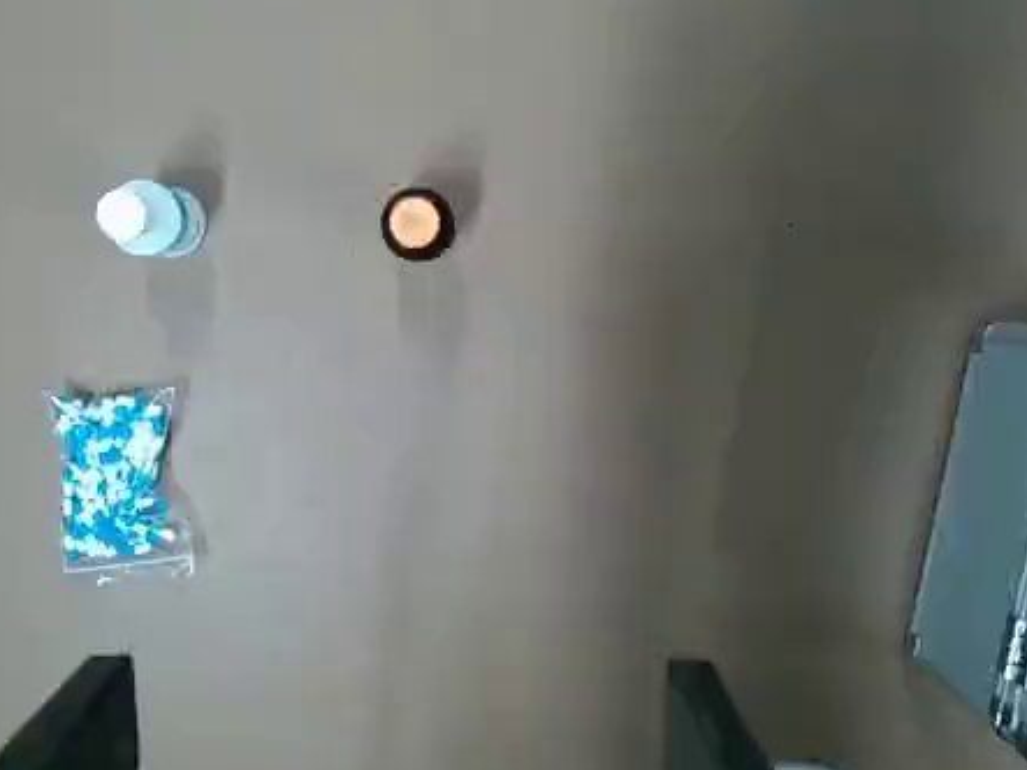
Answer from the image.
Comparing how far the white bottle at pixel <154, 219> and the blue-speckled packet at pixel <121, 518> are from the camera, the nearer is the white bottle.
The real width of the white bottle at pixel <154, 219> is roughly 1.8 inches.
